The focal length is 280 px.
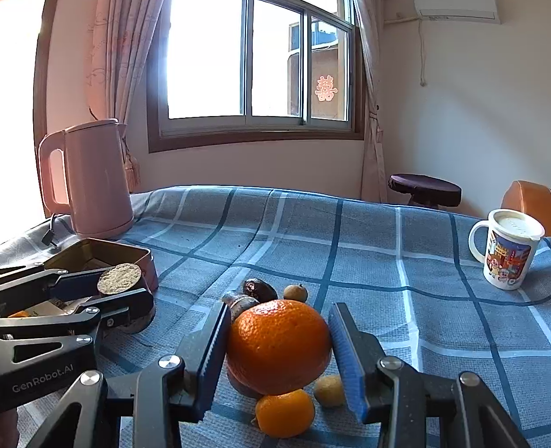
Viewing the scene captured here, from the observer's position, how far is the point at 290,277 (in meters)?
0.35

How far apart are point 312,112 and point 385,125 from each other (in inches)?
34.65

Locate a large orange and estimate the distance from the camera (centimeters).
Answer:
[279, 346], 9.4 centimeters

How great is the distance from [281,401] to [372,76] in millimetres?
2488

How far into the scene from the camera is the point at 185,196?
0.55 meters

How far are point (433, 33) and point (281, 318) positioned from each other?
281.4cm

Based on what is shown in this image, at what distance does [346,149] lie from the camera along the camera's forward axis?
2.19 m

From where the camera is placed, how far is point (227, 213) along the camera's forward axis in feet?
1.68

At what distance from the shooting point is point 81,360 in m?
0.09

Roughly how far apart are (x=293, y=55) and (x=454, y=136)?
1524mm

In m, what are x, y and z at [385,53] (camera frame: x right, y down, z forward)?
(1.058, -1.679, 2.145)

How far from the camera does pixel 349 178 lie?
2312 mm

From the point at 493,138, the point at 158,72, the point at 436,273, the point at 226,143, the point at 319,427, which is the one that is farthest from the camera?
the point at 493,138

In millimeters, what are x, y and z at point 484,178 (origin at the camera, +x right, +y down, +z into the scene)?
(1799, -423, 1842)

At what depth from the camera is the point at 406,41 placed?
6.418 ft

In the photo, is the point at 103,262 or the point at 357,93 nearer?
the point at 103,262

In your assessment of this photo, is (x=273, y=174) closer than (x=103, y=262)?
No

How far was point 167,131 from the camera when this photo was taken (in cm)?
124.8
